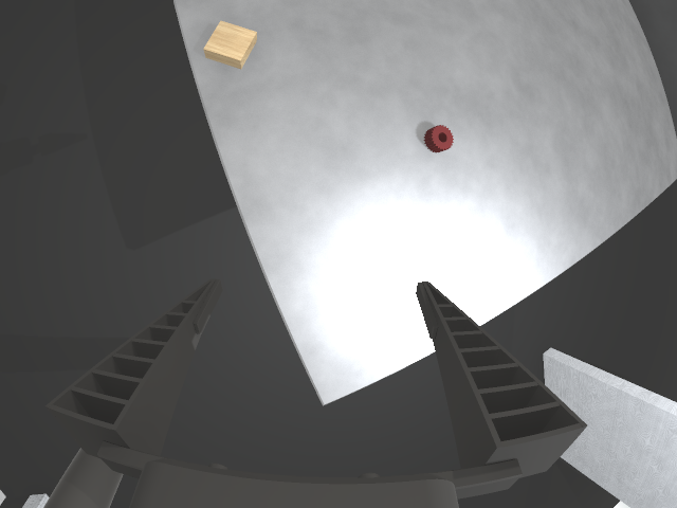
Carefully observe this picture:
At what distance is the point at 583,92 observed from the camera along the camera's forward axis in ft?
1.182

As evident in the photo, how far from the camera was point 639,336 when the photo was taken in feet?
5.345

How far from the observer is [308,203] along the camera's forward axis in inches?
11.22

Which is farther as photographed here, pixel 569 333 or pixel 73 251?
pixel 569 333

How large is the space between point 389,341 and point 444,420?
116.6cm

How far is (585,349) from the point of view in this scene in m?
1.433

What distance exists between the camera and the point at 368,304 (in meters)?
0.308

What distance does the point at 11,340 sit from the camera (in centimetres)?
77.8

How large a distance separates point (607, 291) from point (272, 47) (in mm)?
2015

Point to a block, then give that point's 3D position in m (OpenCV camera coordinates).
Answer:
(231, 44), at (-0.093, -0.180, 0.236)

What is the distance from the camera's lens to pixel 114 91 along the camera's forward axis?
81.2 cm

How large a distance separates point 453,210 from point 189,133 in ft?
2.857

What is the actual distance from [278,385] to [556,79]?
43.18 inches

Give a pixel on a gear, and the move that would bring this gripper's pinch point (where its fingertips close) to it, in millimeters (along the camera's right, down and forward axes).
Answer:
(434, 141), offset (100, -122, 135)

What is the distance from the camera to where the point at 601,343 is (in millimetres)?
1475

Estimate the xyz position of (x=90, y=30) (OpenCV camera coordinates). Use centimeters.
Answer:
(-87.9, -79.3, 74.7)

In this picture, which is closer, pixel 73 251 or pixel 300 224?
pixel 300 224

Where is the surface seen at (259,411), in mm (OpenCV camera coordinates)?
(-272, 542, 1033)

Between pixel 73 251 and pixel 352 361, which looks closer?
pixel 352 361
